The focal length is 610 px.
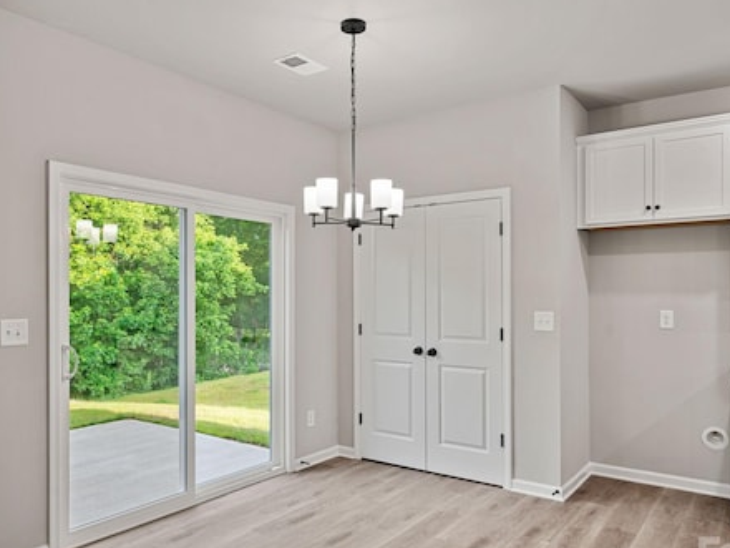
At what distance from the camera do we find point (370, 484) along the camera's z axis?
14.4 ft

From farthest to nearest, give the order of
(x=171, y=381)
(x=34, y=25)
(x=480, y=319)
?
(x=480, y=319), (x=171, y=381), (x=34, y=25)

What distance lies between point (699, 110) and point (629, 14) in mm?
1556

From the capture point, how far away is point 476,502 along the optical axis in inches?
159

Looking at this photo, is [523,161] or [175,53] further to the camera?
[523,161]

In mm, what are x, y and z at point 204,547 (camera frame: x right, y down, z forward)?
(-877, 1492, 3260)

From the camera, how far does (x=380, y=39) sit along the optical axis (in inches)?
133

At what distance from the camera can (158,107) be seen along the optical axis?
12.1 feet

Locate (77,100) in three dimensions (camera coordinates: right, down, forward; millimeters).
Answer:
(-1576, -948, 3257)

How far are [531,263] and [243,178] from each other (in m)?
2.13

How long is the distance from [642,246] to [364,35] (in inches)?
103

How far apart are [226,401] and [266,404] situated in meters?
0.44

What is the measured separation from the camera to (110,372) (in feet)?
11.3

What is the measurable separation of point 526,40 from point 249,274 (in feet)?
7.95

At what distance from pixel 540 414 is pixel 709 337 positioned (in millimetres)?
1283

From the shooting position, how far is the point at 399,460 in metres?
4.85

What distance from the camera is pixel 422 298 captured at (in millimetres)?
4753

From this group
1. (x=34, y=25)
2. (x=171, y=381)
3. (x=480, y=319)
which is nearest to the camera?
(x=34, y=25)

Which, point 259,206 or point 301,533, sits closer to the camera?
point 301,533

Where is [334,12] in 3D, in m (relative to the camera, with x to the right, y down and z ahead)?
(-0.16, -1.32, 3.07)

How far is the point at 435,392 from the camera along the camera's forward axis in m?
4.69

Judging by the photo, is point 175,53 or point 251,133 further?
point 251,133

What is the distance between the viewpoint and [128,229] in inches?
141
